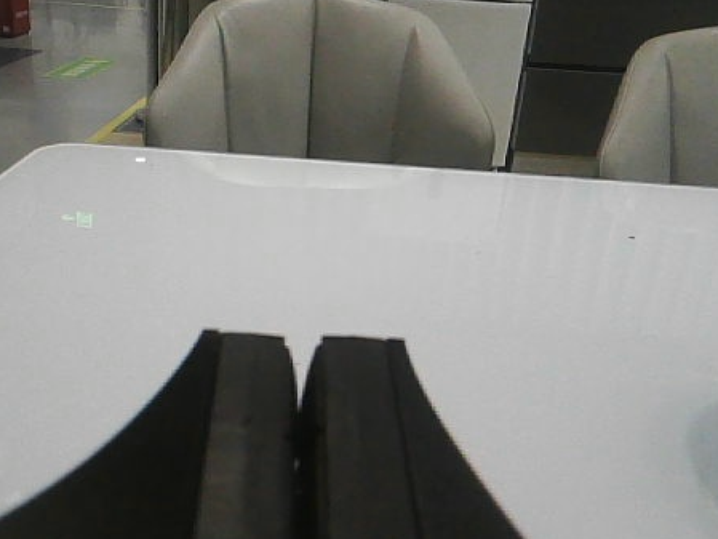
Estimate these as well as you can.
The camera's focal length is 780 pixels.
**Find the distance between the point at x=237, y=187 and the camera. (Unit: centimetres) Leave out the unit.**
80.7

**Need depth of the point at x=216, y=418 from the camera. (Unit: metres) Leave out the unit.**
0.093

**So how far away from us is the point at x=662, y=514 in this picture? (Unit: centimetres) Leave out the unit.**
40.4

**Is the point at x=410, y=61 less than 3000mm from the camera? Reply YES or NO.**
YES

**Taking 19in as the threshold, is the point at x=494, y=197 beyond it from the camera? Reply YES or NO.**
YES

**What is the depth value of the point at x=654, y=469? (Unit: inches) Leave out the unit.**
17.2

